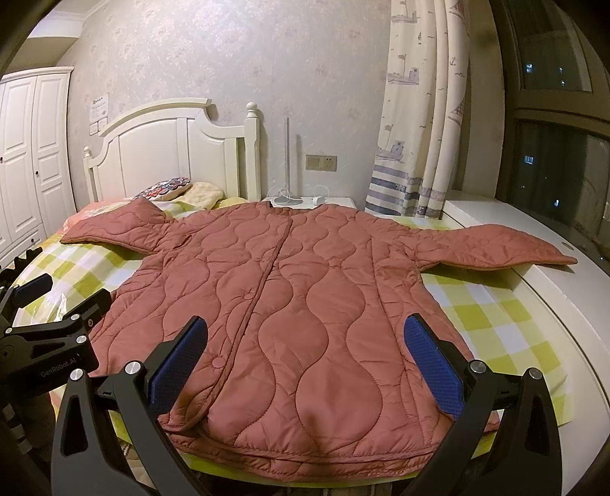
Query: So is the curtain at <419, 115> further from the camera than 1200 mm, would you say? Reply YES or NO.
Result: NO
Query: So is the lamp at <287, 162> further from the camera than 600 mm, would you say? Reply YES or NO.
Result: YES
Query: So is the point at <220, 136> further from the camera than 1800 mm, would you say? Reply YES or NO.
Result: NO
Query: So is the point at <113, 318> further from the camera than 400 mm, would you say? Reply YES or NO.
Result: NO
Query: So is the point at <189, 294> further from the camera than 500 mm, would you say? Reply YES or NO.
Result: NO
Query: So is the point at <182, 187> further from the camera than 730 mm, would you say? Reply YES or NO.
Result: YES
